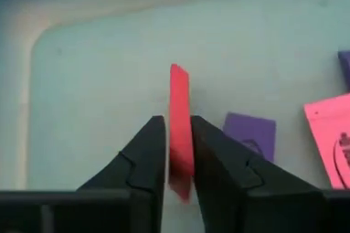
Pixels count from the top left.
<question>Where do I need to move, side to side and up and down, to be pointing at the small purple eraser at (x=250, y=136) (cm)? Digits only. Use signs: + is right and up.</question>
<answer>2.9, -0.4</answer>
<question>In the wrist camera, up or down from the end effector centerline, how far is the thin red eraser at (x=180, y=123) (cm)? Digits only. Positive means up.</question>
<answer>0.8</answer>
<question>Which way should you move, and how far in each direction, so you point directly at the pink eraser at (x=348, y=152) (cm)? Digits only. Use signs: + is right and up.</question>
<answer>6.2, -0.6</answer>
